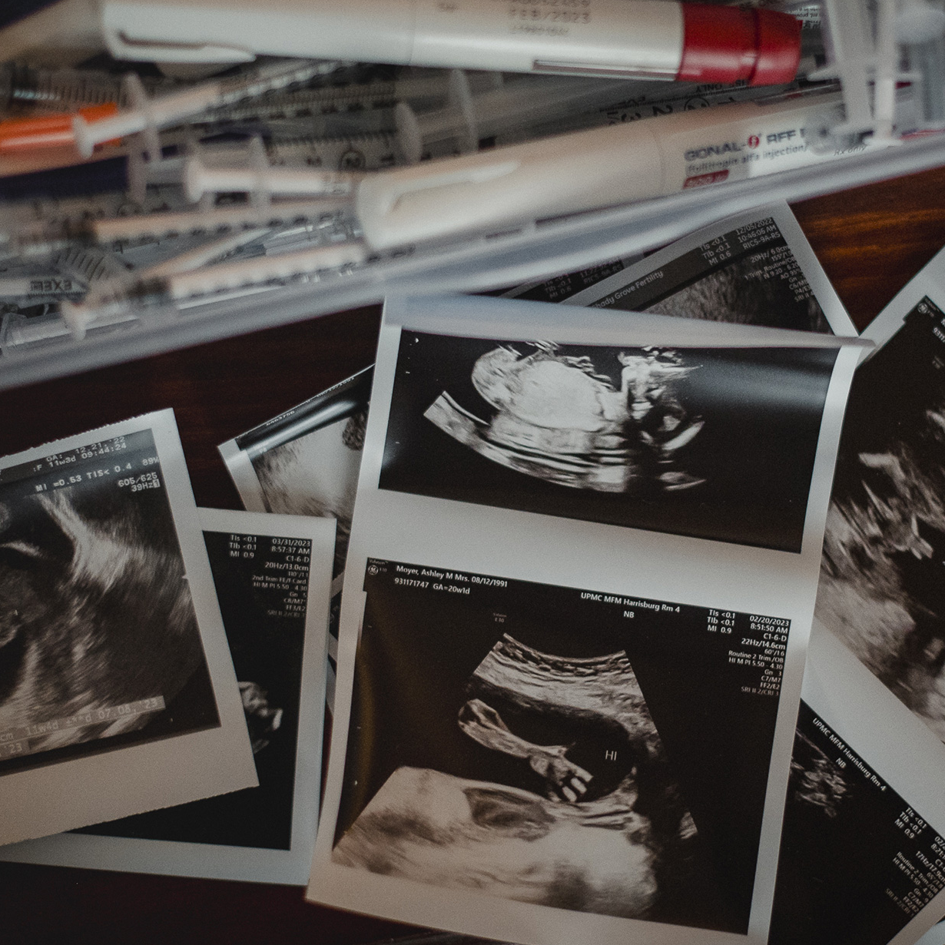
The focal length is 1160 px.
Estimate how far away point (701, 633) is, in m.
0.307
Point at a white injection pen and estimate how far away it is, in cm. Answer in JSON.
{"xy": [440, 27], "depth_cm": 24.8}
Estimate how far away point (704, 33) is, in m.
0.257
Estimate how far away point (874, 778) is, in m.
0.311
